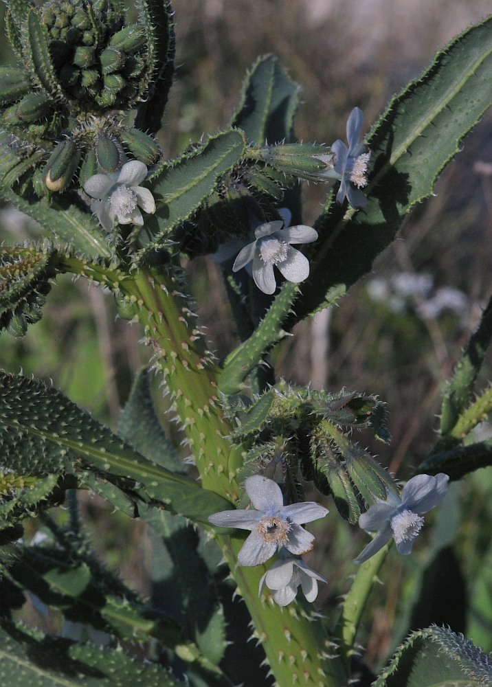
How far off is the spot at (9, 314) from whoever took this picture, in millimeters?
149 mm
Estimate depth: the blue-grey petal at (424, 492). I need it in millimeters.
146 mm
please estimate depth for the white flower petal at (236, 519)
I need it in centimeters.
14.5 cm
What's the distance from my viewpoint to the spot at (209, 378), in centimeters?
16.2 cm
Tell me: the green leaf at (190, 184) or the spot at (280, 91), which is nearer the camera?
the green leaf at (190, 184)
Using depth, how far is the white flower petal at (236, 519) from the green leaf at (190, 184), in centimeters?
4.6 cm
